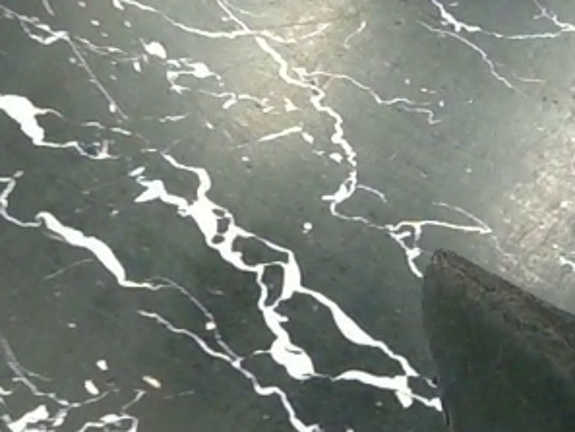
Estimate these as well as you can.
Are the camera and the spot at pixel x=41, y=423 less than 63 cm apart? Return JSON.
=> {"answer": true}
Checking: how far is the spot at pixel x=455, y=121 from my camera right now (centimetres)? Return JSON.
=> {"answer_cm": 32.2}
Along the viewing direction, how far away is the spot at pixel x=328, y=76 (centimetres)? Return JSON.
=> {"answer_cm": 32.3}
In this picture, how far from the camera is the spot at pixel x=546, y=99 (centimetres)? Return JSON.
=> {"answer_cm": 31.9}
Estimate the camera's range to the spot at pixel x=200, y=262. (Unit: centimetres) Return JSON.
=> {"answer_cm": 33.3}
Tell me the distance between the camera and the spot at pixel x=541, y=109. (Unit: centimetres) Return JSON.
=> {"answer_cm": 31.9}
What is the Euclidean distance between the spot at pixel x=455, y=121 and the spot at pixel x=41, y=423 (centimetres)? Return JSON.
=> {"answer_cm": 22.8}
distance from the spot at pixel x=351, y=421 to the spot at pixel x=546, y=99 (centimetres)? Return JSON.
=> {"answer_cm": 15.7}
